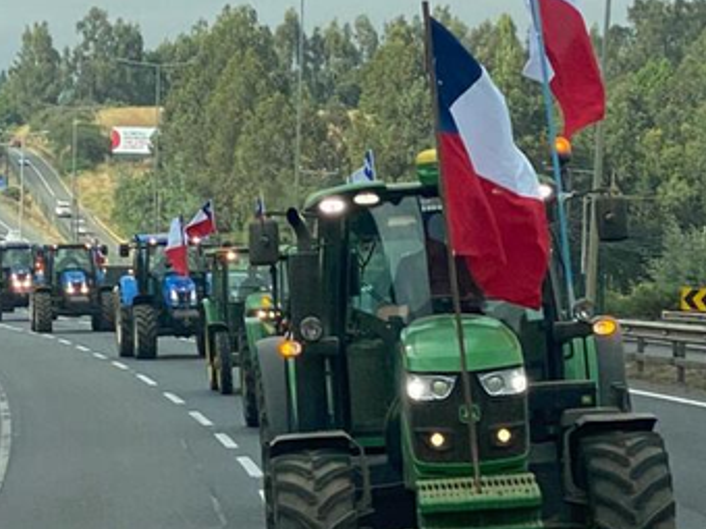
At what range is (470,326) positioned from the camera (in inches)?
483

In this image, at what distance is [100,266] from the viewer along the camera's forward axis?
68.1 metres

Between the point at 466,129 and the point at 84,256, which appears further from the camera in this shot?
the point at 84,256

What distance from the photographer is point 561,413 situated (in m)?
13.0

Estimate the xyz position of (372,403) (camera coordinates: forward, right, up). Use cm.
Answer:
(1324, 10, -74)

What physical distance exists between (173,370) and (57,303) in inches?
862

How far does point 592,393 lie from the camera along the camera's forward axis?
43.1 ft

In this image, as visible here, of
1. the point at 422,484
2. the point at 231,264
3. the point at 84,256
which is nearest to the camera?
the point at 422,484

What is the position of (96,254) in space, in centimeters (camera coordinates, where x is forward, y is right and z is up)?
(6849, -700, 28)

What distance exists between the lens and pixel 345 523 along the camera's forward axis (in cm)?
1199

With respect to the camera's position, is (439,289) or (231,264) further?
(231,264)

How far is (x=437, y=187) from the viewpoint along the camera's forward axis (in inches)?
519

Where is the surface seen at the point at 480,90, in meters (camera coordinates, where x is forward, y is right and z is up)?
(12.46, 0.64, 0.87)

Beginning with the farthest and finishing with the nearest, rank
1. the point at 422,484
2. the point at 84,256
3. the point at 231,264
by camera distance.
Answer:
the point at 84,256
the point at 231,264
the point at 422,484

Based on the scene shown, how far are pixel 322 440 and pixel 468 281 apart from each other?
1.19 metres

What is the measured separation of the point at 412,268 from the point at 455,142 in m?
0.97

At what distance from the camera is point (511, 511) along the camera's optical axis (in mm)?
11835

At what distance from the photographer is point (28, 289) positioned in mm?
78454

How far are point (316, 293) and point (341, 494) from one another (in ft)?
5.11

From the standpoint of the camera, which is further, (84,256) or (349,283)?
(84,256)

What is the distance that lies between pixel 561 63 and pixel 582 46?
0.37 meters

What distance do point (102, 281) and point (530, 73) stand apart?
157 feet

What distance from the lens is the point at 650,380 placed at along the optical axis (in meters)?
41.0
